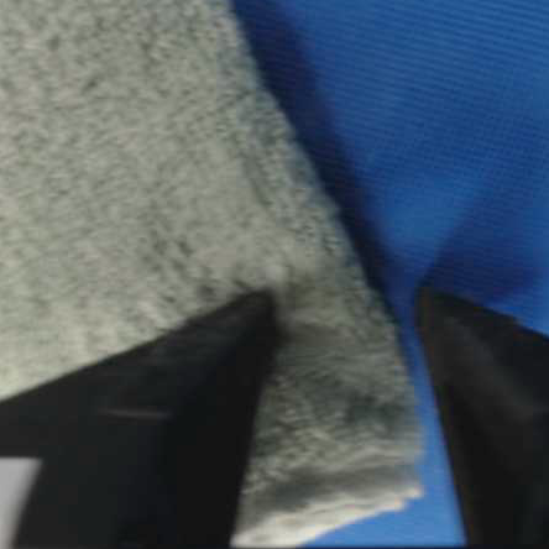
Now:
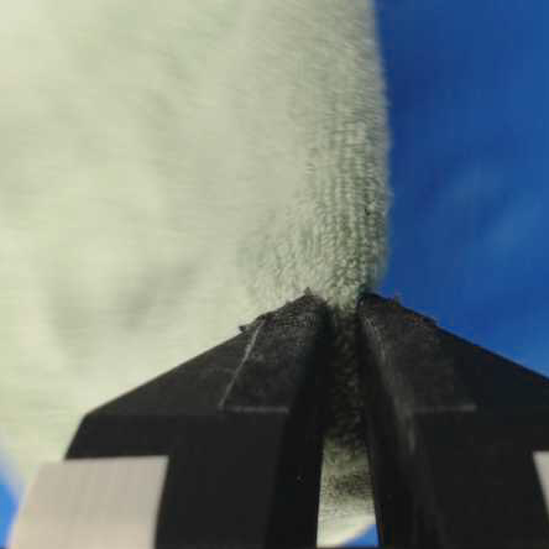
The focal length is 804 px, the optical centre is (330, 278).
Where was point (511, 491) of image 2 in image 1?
on the gripper
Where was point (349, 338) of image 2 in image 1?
moved
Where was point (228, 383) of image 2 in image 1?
on the gripper
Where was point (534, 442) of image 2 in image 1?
on the gripper
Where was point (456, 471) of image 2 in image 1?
on the gripper
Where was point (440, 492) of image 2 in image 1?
on the gripper
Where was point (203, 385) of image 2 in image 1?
on the gripper
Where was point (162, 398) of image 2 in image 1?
on the gripper
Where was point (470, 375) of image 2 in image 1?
on the gripper
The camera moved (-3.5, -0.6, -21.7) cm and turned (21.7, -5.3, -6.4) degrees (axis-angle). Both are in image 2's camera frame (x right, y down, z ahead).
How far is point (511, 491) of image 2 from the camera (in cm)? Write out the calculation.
Same point in image 1: it moves with the camera, so can't triangulate
Depth ≈ 7.7 cm
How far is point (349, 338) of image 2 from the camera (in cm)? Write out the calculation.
Same point in image 1: it moved, so can't triangulate
Depth ≈ 14.6 cm
